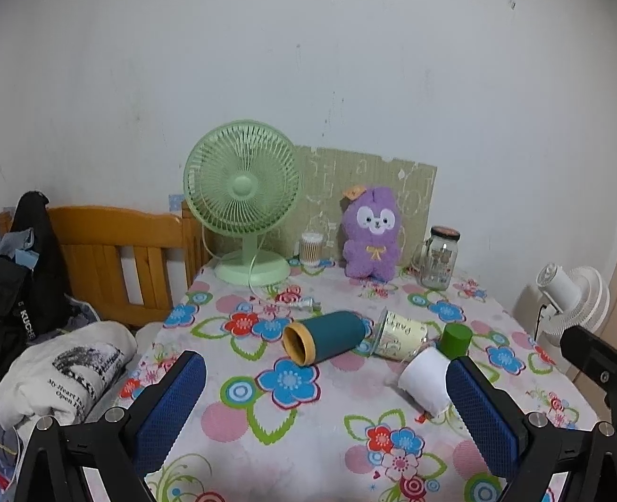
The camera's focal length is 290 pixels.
> Which object, the spot at column 314, row 27 or the spot at column 437, row 404, has more distance to the camera?
the spot at column 314, row 27
> Quick sanity check: the spot at column 296, row 335 more than 97 cm out from the camera?
no
> Kindly provide the distance between the spot at column 437, row 404 and the spot at column 314, row 27. Report lengths in centimetres.
about 78.7 cm
> Can you see whether the spot at column 179, row 401 or the spot at column 167, row 474 is farther from the camera?
the spot at column 167, row 474
> Estimate the real-world distance between the spot at column 179, row 401 and the spot at column 167, row 474. Report lengths in centimetres.
about 22.3 cm
> Depth to the spot at column 499, row 134, please. Report lengths in centimetres.
about 63.7 cm
> How far away from the viewer does the spot at column 418, row 79 sit in centimetres?
about 59.8 cm
> If you stretched a string from the spot at column 296, row 335 straight to the spot at column 499, row 134, how long would it be in centimetres?
about 74.9 cm
